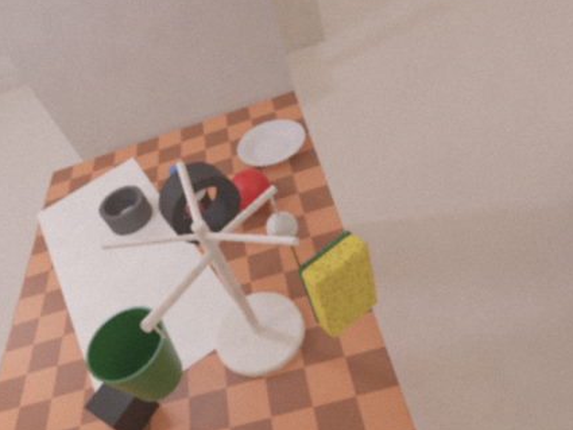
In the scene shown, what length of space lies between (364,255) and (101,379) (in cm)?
29.0

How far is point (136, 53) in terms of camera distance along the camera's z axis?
1207 mm

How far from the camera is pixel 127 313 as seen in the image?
51.8cm

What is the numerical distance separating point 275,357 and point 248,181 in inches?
12.79

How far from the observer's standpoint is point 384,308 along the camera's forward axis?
151.6 cm

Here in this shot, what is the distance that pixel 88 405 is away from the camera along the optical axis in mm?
620

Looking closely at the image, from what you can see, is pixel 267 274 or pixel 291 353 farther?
pixel 267 274

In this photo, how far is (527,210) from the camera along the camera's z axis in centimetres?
164.3

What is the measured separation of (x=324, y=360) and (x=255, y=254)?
0.238 meters

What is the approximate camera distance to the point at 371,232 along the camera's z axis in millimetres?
1741

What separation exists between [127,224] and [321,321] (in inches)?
21.74

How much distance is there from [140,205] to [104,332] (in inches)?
17.50

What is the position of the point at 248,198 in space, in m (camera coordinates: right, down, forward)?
(-0.067, -0.028, 0.843)

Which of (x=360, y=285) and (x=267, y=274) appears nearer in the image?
(x=360, y=285)

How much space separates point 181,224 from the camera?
0.651 m

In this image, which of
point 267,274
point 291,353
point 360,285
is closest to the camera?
point 360,285

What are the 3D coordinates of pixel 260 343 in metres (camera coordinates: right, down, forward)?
(-0.037, 0.186, 0.679)

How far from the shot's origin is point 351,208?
184.6 centimetres

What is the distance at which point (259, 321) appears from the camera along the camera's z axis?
0.705 metres

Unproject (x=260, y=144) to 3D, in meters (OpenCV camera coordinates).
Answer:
(-0.055, -0.149, 1.021)

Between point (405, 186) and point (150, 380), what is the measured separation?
1.527 meters

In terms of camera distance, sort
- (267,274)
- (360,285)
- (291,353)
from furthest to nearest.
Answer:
(267,274), (291,353), (360,285)
